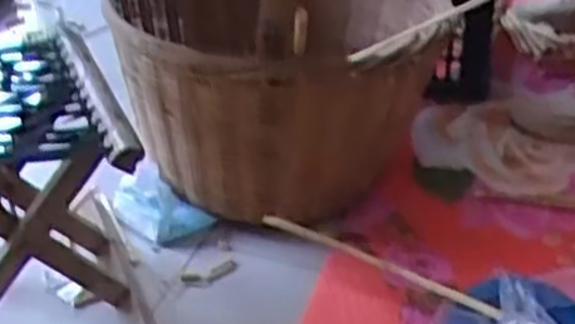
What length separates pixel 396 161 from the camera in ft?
3.334

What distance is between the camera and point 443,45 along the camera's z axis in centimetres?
116.5

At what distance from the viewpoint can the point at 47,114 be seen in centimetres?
78.0

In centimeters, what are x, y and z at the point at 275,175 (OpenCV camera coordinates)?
(-1.3, 1.5, 98.4)

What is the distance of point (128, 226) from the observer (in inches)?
39.26

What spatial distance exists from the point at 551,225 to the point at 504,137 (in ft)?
0.573

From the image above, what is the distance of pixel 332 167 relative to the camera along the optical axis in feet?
3.252

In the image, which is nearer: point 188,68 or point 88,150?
point 88,150

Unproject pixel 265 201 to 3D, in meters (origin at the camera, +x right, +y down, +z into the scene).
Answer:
(-0.025, 0.045, 1.008)

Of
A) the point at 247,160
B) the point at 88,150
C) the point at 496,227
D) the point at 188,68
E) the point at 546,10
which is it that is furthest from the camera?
the point at 546,10

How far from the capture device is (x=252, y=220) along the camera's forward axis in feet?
3.349

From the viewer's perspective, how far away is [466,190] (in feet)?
3.506

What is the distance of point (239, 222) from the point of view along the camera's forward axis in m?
1.021

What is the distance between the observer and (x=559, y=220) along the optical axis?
1052 millimetres

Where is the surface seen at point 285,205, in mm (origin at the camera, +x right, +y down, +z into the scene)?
(-2, 50, 1029)

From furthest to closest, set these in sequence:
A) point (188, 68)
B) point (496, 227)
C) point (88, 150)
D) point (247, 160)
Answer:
point (496, 227) > point (247, 160) > point (188, 68) > point (88, 150)

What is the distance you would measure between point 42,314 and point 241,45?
409 millimetres

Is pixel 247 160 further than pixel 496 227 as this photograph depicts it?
No

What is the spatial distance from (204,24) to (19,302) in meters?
0.411

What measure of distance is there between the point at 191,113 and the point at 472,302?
0.330 m

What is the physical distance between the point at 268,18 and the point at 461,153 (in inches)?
16.29

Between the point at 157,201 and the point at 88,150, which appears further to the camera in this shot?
the point at 157,201

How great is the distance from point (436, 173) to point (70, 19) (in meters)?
0.705
